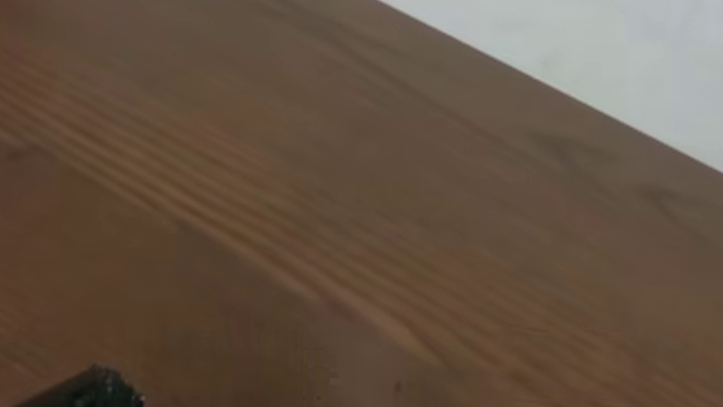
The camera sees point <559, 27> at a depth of 570 mm.
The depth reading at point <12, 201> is 333 mm.
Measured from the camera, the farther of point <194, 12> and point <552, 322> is point <194, 12>.
